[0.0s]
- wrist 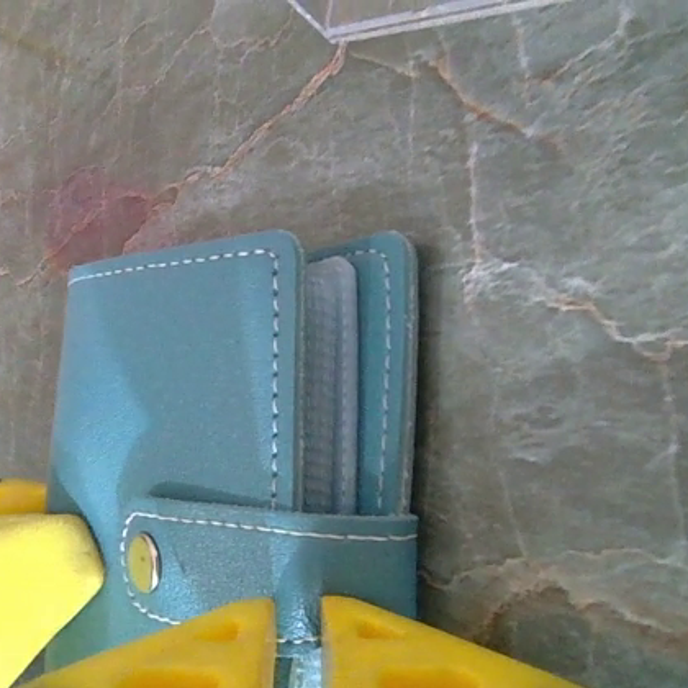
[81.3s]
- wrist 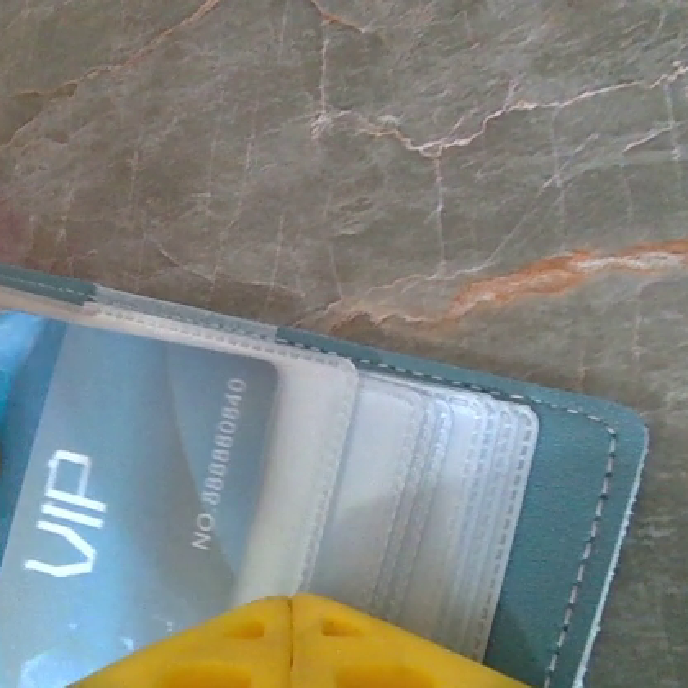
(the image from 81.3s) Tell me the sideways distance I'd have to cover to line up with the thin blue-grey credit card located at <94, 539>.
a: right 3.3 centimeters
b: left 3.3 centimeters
b

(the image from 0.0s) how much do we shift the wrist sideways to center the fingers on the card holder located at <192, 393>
Left 1.7 centimeters.

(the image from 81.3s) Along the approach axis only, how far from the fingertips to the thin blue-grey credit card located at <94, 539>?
1.3 centimeters.

